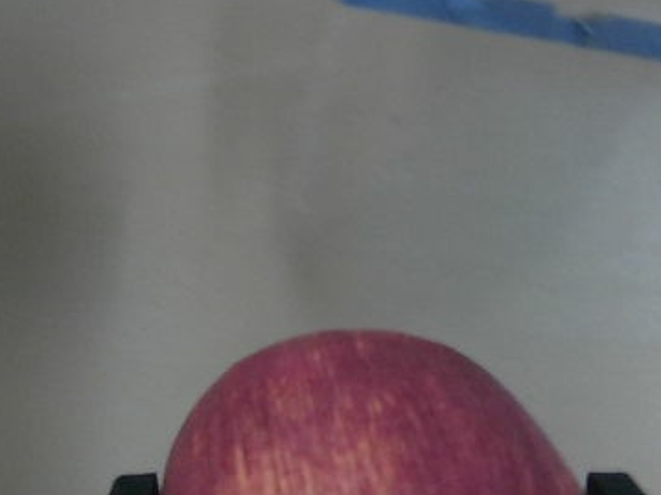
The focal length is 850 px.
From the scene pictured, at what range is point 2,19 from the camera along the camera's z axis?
20.0 cm

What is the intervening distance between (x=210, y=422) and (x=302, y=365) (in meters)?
0.019

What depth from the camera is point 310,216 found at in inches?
9.20

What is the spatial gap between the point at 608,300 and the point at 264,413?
151 millimetres

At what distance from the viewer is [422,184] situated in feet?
0.781

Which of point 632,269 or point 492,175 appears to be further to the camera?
point 632,269

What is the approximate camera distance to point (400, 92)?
0.228 m

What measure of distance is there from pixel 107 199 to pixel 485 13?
4.37 inches

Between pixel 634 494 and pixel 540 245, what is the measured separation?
0.383ft

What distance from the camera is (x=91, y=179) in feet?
0.714

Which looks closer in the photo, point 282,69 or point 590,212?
point 282,69

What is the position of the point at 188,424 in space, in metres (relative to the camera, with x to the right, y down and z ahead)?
(-0.026, 0.032, 0.159)

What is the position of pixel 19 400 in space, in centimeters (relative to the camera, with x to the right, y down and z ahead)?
(-8.5, 4.2, 23.3)

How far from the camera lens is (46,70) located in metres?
0.206

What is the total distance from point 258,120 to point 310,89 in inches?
0.62

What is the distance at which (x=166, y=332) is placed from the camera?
23.6 centimetres

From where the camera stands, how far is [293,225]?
234mm

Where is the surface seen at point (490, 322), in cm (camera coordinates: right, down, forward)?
(4.8, 2.2, 25.7)

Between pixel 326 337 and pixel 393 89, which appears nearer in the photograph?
pixel 326 337

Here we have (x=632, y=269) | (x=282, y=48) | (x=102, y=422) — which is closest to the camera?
(x=282, y=48)

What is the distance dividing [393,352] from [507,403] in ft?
0.102

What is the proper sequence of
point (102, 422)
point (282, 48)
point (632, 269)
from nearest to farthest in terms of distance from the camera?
point (282, 48) < point (102, 422) < point (632, 269)

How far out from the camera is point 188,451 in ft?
0.493
